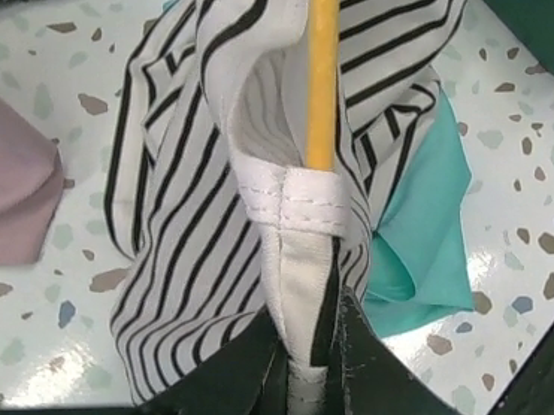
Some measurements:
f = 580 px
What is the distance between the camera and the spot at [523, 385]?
370 millimetres, roughly.
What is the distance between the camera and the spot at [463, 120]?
412 millimetres, roughly.
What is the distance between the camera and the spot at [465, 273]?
369 millimetres, roughly.
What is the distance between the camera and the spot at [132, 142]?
390 millimetres, roughly.
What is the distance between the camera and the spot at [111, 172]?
383 millimetres, roughly.
